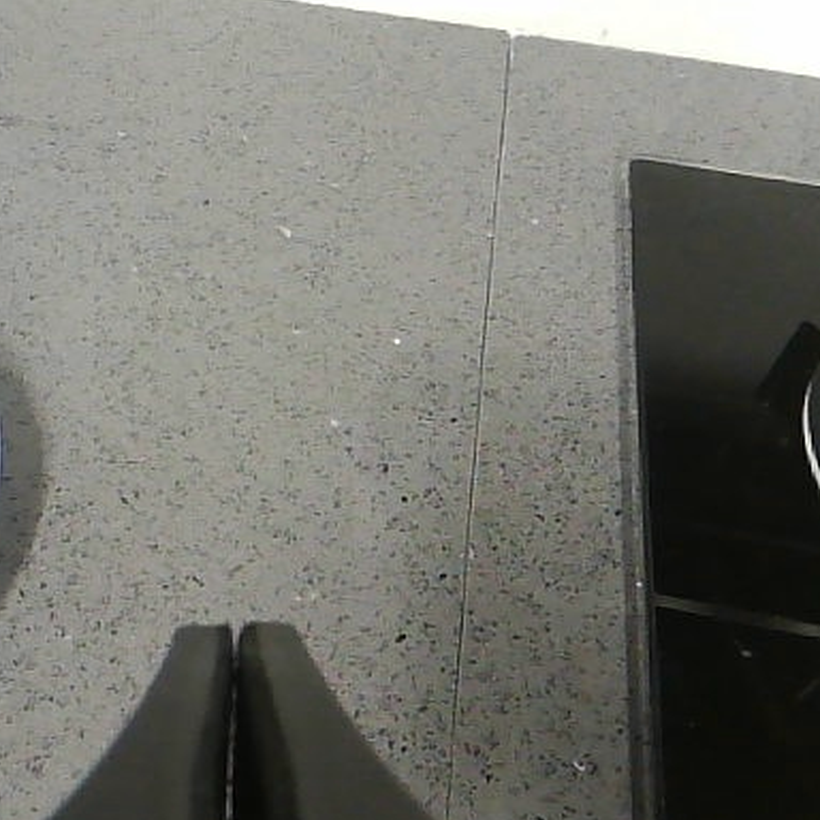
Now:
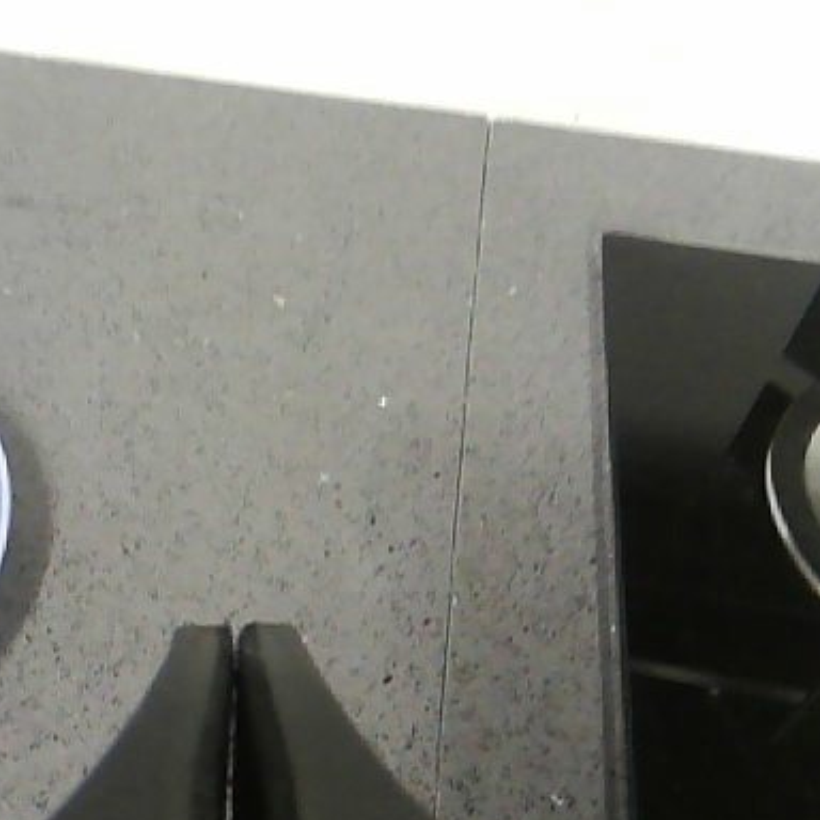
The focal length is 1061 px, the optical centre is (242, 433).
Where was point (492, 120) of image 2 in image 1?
[513, 37]
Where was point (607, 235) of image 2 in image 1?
[635, 163]
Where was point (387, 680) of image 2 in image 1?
[401, 638]
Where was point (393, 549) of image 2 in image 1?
[407, 499]
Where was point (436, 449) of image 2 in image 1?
[453, 392]
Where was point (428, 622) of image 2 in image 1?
[443, 577]
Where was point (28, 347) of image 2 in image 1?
[19, 280]
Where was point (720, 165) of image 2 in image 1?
[755, 86]
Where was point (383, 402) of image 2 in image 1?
[396, 342]
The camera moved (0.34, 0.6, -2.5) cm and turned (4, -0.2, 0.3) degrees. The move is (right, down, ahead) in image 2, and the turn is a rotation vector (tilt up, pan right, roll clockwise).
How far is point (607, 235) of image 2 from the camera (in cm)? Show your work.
Same point in image 1: (635, 163)
Lens distortion: small
With the camera's turn undone = (635, 163) rotated by (-4, 0.2, -0.3) degrees = (632, 238)
Disparity in x = 632 - 607 = 25 px
Pixels from centre = 632 - 242 = 390 px
Depth = (focal length * move right - pixels from centre * move ahead) / disparity = (1061 * 0.34 - 390 * (-2.5)) / 25 = (360.74 - (-975)) / 25 = 1335.74 / 25 = 53.4 cm
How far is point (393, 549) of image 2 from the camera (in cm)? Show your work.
Same point in image 1: (407, 499)
Lens distortion: small
With the camera's turn undone = (407, 499) rotated by (-4, 0.2, -0.3) degrees = (412, 573)
Disparity in y = 573 - 549 = 24 px
Pixels from centre = 573 - 433 = 140 px
Depth = (focal length * move down - pixels from centre * move ahead) / disparity = (1061 * 0.6 - 140 * (-2.5)) / 24 = (636.6 - (-350)) / 24 = 986.6 / 24 = 41.1 cm
